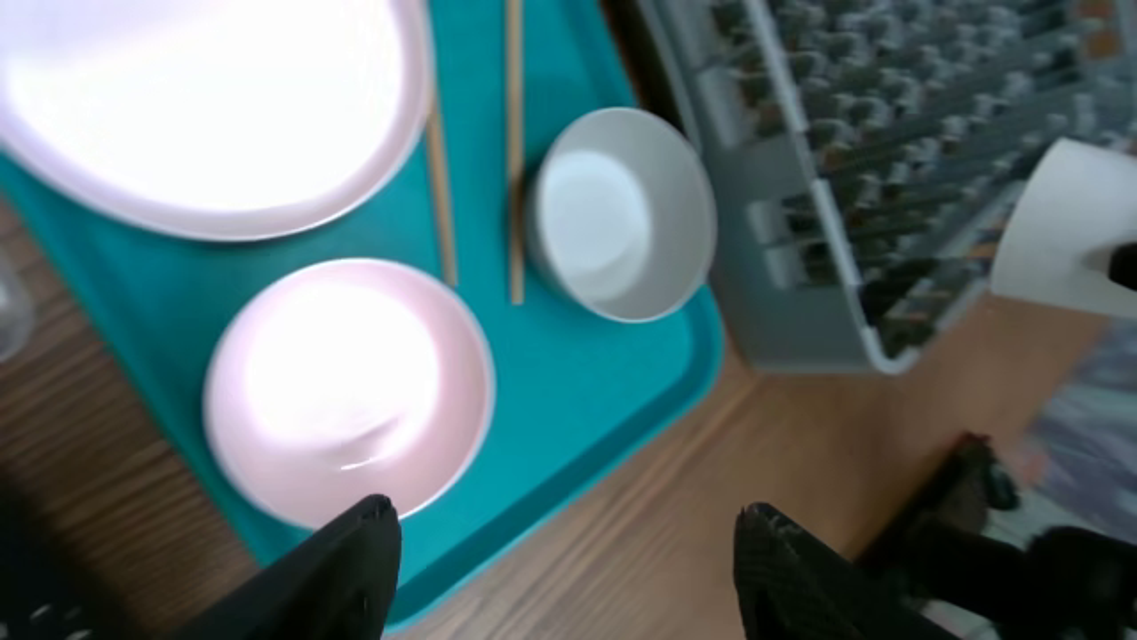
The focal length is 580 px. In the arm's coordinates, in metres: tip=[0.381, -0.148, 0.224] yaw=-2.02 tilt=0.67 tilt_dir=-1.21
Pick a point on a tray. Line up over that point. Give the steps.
Tray: pixel (601, 379)
Going straight down, the gripper lands at: (356, 393)
Offset right in the picture ≈ 0.150 m
Offset up in the picture ≈ 0.001 m
Picture right, in the arm's axes = (cos(yaw), sin(yaw)) = (cos(-2.02), sin(-2.02)) = (-0.434, -0.901)
Picture up, in the arm's axes = (-sin(yaw), cos(yaw)) = (0.901, -0.434)
Move = offset right × picture right + offset up × picture up = 0.150 × (-0.434, -0.901) + 0.001 × (0.901, -0.434) = (-0.064, -0.136) m
Goal = tip + move = (0.381, -0.148) + (-0.064, -0.136) = (0.317, -0.284) m
Length of the move = √((-0.064)² + (-0.136)²) = 0.150 m
Lined up to begin with (within 0.02 m)? 0.150 ≥ 0.02, so no
